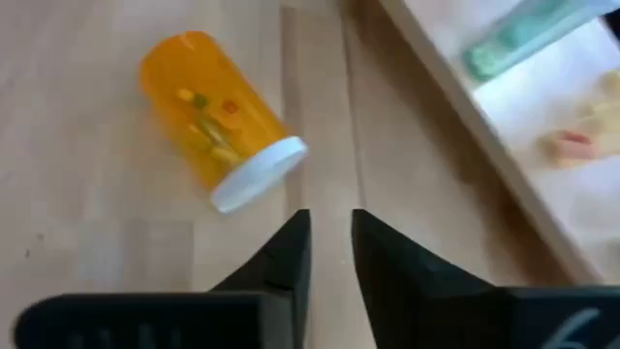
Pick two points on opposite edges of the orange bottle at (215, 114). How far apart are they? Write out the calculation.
Actual span ~ 4.0 cm
Edge pixels: (178, 148), (250, 84)
Span in the image = sqrt((250 - 178)**2 + (148 - 84)**2) = 96 px
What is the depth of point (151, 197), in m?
0.138
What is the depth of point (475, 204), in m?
0.209
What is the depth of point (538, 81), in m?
0.199
